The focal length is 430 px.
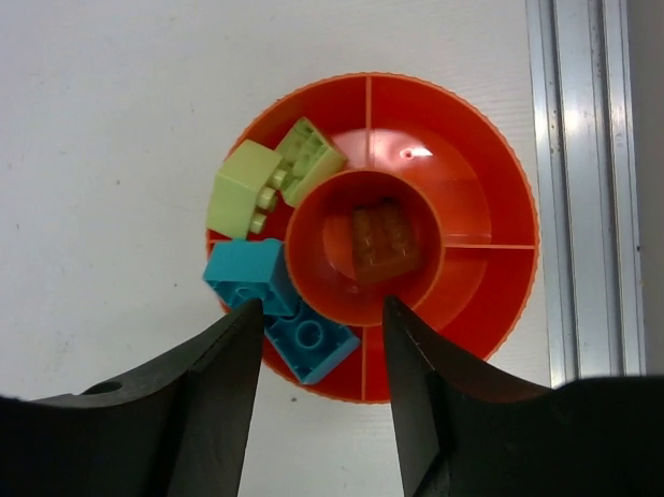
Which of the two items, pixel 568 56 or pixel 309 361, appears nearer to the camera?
pixel 309 361

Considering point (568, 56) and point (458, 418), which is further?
point (568, 56)

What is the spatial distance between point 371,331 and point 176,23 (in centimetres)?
24.4

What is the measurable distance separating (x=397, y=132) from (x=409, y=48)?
6.7 centimetres

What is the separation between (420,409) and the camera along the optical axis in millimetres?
81

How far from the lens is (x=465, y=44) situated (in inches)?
10.47

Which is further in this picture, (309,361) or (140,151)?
(140,151)

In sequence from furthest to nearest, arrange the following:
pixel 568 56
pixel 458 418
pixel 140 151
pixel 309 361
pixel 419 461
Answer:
1. pixel 140 151
2. pixel 568 56
3. pixel 309 361
4. pixel 419 461
5. pixel 458 418

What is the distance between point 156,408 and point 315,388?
0.143 m

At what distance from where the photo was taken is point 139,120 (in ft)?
0.969

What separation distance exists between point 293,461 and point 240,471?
0.690 feet

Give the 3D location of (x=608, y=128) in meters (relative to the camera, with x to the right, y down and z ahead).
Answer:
(0.181, -0.079, 0.273)

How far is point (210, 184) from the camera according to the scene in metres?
0.293

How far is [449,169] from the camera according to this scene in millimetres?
247

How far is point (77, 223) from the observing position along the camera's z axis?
30.7 centimetres

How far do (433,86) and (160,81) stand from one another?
0.202 metres

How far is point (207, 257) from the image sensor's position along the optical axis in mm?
198

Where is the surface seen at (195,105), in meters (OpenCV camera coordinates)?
(-0.093, -0.097, 0.290)

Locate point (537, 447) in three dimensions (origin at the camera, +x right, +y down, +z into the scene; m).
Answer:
(0.020, 0.020, 0.041)

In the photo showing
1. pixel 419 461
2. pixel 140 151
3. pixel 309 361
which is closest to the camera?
pixel 419 461

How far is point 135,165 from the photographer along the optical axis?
0.298 meters

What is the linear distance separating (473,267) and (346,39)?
16.6 cm

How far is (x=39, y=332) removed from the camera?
0.319 meters
